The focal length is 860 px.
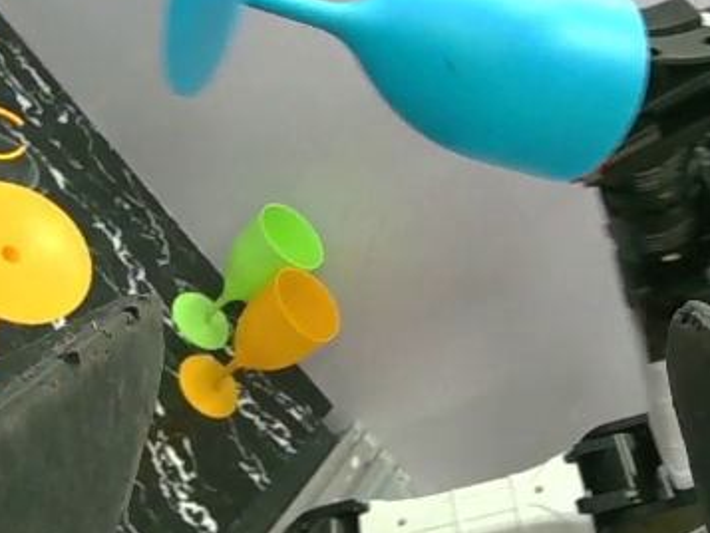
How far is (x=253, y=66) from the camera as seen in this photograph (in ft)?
3.13

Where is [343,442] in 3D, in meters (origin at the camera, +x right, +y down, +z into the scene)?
(-0.012, 0.209, 1.046)

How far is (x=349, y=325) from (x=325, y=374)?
0.08 meters

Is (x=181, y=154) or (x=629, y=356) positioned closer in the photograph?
(x=629, y=356)

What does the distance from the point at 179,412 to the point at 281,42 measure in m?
0.40

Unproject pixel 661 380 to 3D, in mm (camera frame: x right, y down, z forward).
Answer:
(205, 76, 564)

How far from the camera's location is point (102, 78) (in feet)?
3.43

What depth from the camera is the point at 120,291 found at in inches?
37.04

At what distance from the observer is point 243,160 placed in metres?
1.00

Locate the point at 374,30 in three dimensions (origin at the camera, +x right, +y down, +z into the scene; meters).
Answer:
(0.007, -0.084, 0.304)

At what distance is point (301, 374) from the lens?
1.07m

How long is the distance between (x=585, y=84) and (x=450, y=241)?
0.63 metres

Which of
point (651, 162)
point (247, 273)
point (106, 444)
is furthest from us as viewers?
point (247, 273)

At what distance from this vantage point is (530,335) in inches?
36.86

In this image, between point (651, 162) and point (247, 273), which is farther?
point (247, 273)

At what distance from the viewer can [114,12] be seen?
1007mm

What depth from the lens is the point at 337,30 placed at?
30.7 centimetres

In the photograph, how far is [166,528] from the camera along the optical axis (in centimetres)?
80.9

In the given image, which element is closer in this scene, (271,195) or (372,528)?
(372,528)

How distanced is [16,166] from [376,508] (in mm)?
463

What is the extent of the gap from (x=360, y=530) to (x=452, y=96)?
52.3 cm

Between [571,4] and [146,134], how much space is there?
0.81m

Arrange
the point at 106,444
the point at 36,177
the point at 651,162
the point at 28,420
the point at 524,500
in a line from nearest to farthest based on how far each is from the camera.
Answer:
the point at 28,420, the point at 106,444, the point at 651,162, the point at 524,500, the point at 36,177
